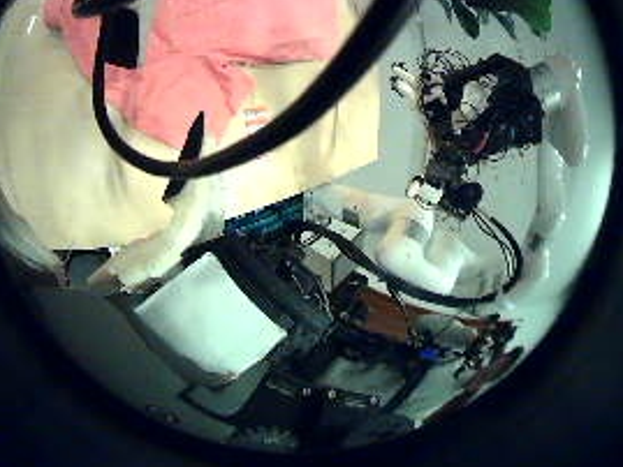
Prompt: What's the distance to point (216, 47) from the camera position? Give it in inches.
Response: Looks like 4.6 in.

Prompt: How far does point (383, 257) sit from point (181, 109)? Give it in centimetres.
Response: Somewhere around 41.3 cm.

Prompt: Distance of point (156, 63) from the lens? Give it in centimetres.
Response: Point (156, 63) sits about 8.9 cm away.

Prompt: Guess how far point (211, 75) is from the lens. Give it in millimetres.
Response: It's roughly 138 mm from the lens.

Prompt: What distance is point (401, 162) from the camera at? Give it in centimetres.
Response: It's roughly 102.1 cm from the lens.

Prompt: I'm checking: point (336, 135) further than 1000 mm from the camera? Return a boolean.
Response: false

